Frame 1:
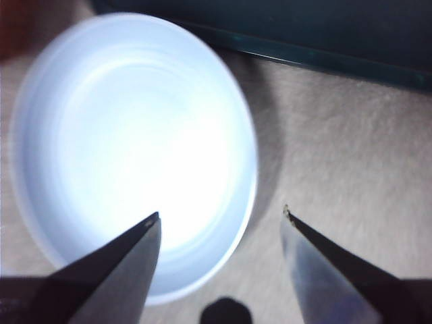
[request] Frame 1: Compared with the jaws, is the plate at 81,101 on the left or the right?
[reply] Left
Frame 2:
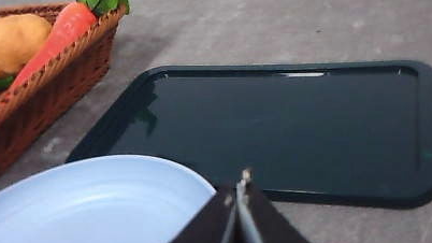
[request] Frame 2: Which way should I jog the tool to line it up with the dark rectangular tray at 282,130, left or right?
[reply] Right
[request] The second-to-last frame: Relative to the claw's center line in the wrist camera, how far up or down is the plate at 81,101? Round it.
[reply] Up: 3 cm
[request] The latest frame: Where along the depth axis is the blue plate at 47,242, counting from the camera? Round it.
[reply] About 31 cm
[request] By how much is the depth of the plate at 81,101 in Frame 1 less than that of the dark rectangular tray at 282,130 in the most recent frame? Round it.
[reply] 11 cm
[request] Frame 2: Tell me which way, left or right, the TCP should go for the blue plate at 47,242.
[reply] Left
